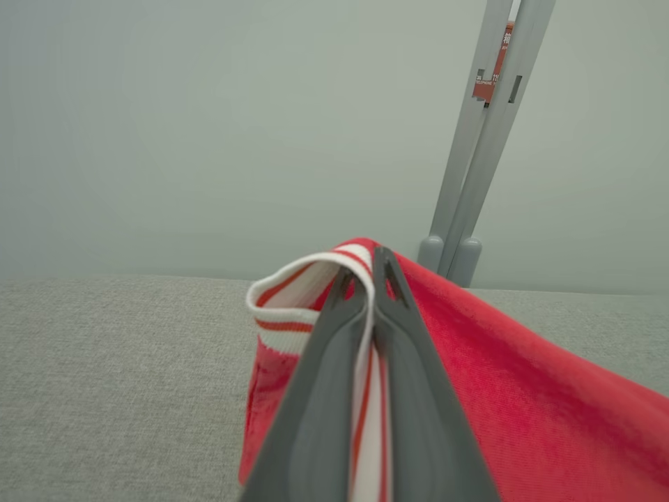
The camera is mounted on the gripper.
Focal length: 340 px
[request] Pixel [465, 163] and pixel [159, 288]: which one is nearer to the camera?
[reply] Pixel [159, 288].
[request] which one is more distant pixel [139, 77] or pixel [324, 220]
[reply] Pixel [324, 220].
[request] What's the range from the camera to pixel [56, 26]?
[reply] Around 0.41 m.
